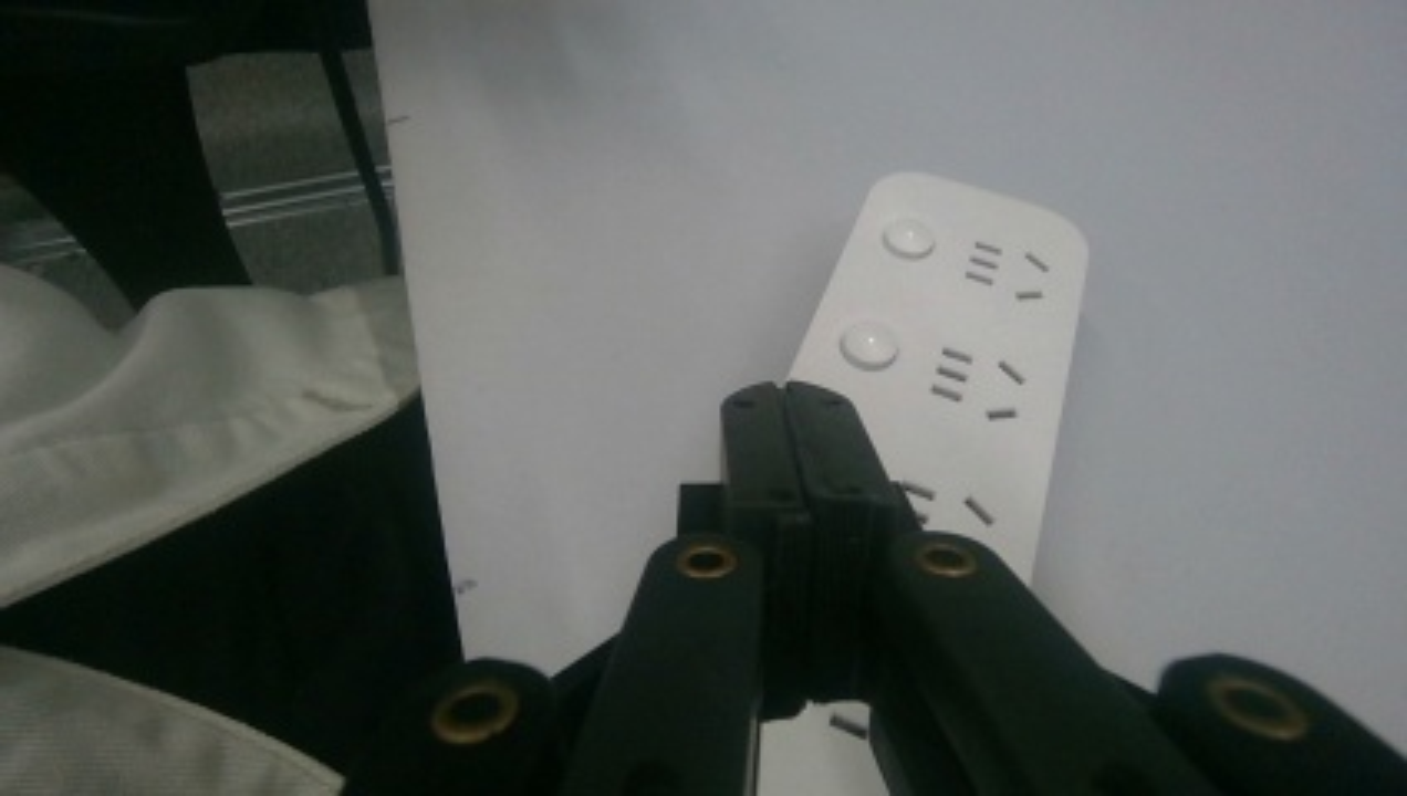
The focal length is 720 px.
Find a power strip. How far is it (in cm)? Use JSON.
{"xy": [940, 339], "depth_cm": 19.4}
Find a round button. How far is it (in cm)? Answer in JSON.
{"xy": [867, 339], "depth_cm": 19.0}
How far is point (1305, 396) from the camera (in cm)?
22.8
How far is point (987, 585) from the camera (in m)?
0.067
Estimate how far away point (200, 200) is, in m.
0.427
